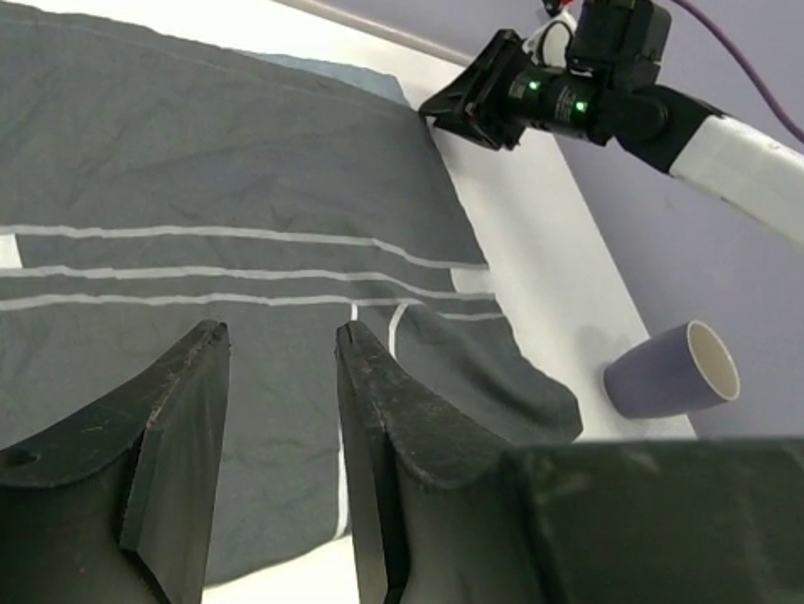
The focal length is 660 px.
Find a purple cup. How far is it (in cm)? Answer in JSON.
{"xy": [676, 373], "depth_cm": 63.6}
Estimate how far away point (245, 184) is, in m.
0.53
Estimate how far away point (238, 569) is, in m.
0.38
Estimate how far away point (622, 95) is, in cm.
52.9
